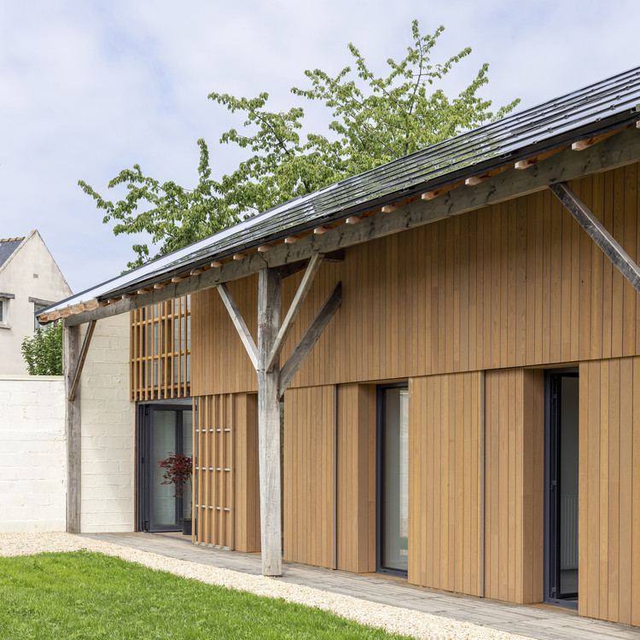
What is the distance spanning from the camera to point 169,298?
35.4 ft

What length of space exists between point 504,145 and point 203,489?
6876mm

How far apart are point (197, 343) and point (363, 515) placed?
158 inches

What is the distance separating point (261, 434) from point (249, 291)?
2680 mm

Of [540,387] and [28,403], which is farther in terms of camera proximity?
[28,403]

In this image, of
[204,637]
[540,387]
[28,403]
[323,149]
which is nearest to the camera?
[204,637]

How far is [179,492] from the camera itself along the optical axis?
1389 cm

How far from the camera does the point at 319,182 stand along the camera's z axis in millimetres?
22500

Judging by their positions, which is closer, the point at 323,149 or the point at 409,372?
the point at 409,372

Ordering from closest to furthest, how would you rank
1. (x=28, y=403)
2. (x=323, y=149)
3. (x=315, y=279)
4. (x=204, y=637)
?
1. (x=204, y=637)
2. (x=315, y=279)
3. (x=28, y=403)
4. (x=323, y=149)

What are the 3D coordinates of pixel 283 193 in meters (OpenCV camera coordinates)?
(-0.87, -3.02, 22.34)

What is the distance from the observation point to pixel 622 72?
26.8 ft

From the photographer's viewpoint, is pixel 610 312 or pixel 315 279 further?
pixel 315 279

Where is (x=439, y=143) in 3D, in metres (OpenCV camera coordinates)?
(1.30, -1.91, 10.15)

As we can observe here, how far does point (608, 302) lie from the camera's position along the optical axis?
21.3 feet

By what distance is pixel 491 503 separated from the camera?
7457mm

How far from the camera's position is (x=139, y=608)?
6797 mm

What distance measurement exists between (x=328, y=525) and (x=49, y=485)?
542 centimetres

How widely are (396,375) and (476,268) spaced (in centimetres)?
140

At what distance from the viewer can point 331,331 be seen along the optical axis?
31.0 feet

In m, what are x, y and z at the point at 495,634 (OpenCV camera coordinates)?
(1.09, 1.95, 5.80)

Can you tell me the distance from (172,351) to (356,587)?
5.65 metres

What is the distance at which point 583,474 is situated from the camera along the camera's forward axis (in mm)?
6684
